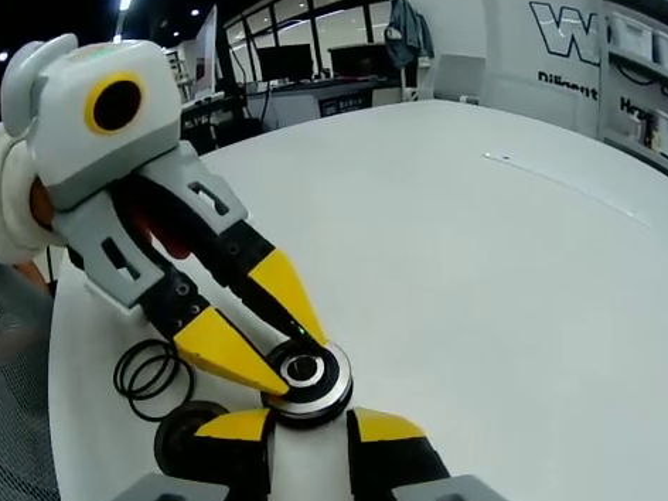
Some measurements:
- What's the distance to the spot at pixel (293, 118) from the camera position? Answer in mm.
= 2105
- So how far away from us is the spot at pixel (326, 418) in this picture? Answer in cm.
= 11
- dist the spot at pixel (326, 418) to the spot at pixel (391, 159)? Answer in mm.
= 361
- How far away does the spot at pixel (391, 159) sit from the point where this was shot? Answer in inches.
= 16
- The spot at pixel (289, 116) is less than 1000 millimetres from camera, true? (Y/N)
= N
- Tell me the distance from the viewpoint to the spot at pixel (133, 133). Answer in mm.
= 100
